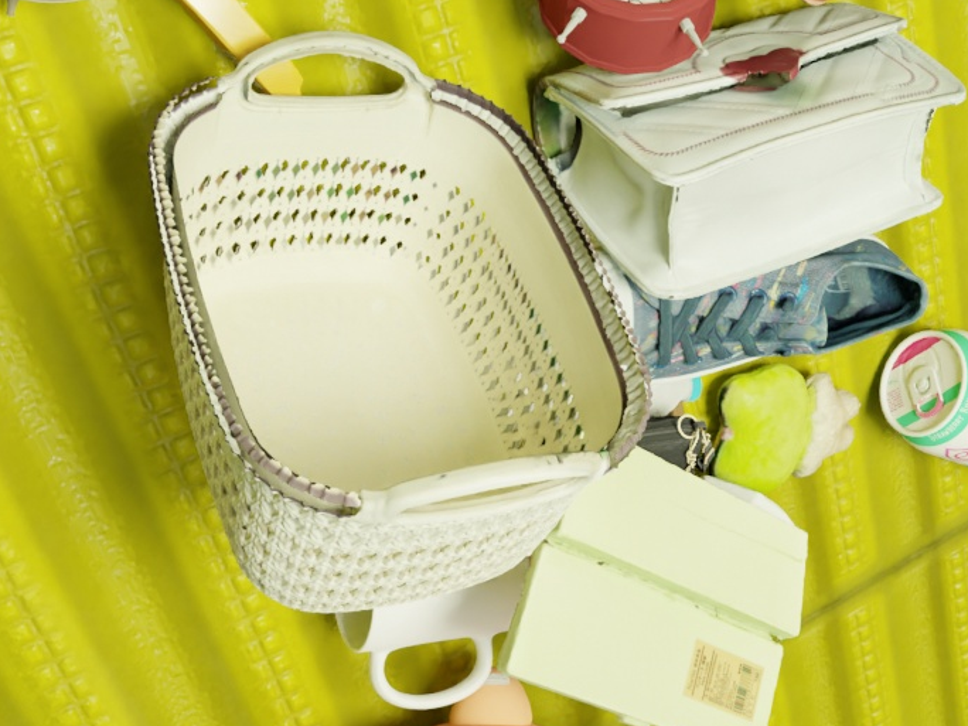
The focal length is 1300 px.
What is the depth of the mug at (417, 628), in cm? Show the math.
Opposite edges: (337, 624), (529, 568)
Physical span ≈ 11.3 cm
Apparent span = √((529 - 337)² + (624 - 568)²) = 200 px
Depth = focal length · physical span / apparent span = 1300 · 11.3 / 200 = 73.5 cm
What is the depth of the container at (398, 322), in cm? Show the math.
Opposite edges: (288, 36), (486, 582)
Physical span ≈ 25.9 cm
Apparent span = √((486 - 288)² + (582 - 36)²) = 581 px
Depth = focal length · physical span / apparent span = 1300 · 25.9 / 581 = 58.0 cm
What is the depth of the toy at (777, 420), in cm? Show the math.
Opposite edges: (719, 411), (859, 411)
Physical span ≈ 9.2 cm
Apparent span = 859 - 719 = 140 px
Depth = focal length · physical span / apparent span = 1300 · 9.2 / 140 = 85.4 cm
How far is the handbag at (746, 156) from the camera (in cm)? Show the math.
Opposite edges: (564, 192), (964, 85)
Physical span ≈ 22.4 cm
Apparent span = √((964 - 564)² + (192 - 85)²) = 414 px
Depth = focal length · physical span / apparent span = 1300 · 22.4 / 414 = 70.3 cm
